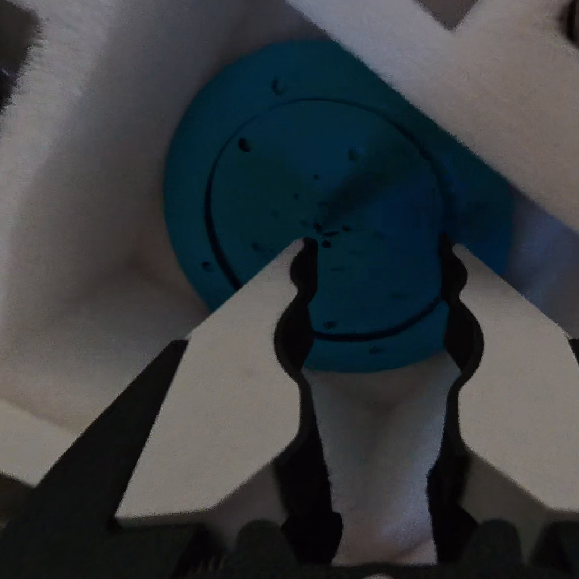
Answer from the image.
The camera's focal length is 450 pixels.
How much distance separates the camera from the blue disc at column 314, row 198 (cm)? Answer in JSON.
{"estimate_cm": 14.8}
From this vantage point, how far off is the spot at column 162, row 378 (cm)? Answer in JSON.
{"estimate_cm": 9.1}
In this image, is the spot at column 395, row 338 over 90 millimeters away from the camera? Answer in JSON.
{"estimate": true}
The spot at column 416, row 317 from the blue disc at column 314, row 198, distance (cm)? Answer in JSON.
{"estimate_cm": 5.5}
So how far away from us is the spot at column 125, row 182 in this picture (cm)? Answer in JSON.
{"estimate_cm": 14.6}
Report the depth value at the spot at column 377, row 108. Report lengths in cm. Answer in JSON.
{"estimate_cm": 12.8}
